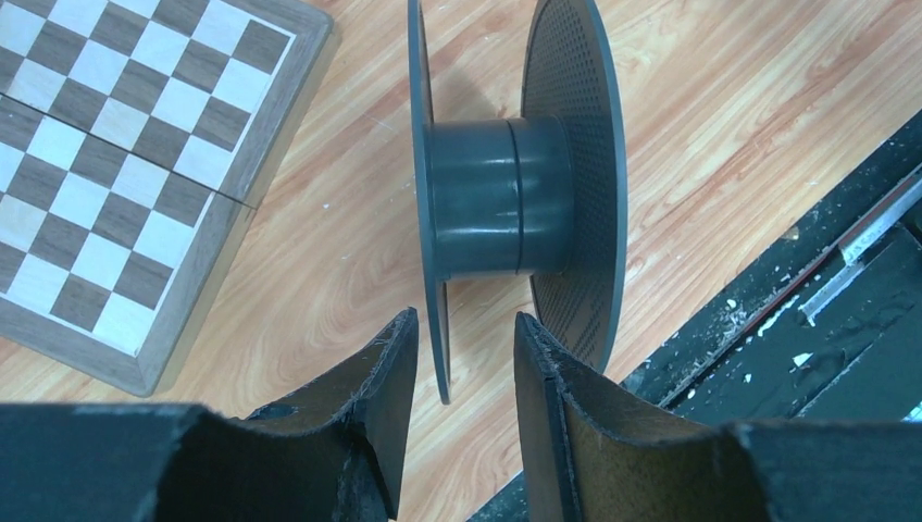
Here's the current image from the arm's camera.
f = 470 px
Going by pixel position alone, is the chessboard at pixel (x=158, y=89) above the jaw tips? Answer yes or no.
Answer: yes
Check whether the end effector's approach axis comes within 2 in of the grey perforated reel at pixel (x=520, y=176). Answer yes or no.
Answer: yes
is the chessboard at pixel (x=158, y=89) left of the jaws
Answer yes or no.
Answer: yes
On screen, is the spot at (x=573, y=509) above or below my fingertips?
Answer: below
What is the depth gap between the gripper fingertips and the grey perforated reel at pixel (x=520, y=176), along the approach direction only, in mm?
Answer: 77 mm
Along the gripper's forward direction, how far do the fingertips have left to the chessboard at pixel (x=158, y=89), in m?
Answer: 0.209 m
